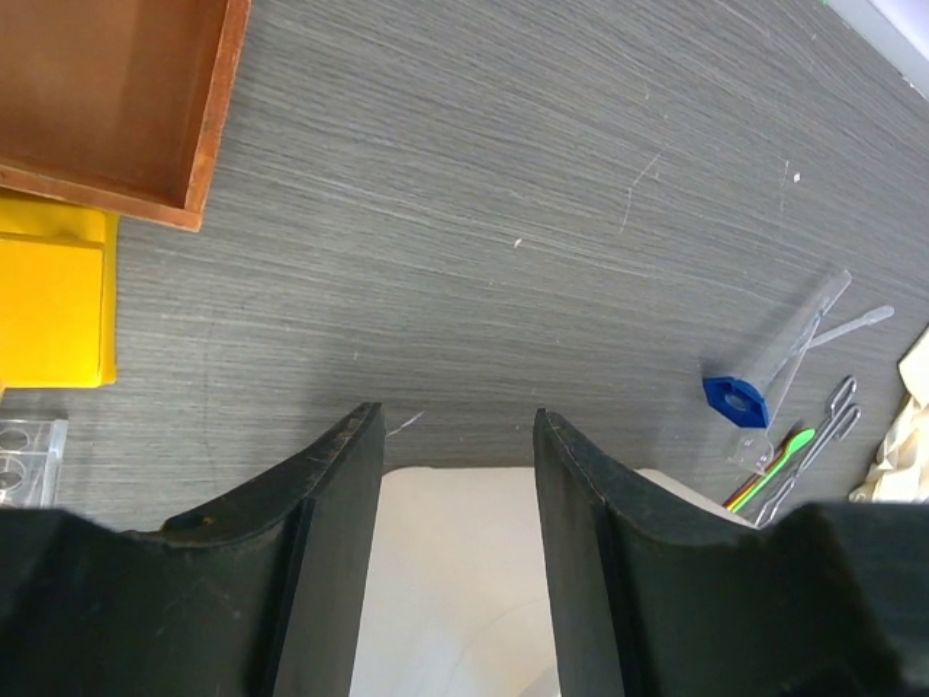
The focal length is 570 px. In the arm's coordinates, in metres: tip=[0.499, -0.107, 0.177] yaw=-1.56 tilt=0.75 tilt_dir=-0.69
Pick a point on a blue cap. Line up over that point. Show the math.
Blue cap: at (733, 398)
Spot straight below the gripper: (294, 294)
Offset right in the picture: about 0.333 m
Offset up in the picture: about -0.117 m
Picture right, in the arm's axes = (cos(yaw), sin(yaw)) = (cos(-1.56), sin(-1.56)) = (0.011, -1.000)
Picture up, in the arm's axes = (-sin(yaw), cos(yaw)) = (1.000, 0.011)
Move = offset right * picture right + offset up * picture up = 0.333 * (0.011, -1.000) + (-0.117) * (1.000, 0.011) = (-0.113, -0.334) m
Target = tip + move = (0.499, -0.107) + (-0.113, -0.334) = (0.386, -0.441) m
Length of the move = sqrt((-0.113)^2 + (-0.334)^2) = 0.353 m
Lined up to begin with (within 0.02 m)? 0.353 >= 0.02, so no
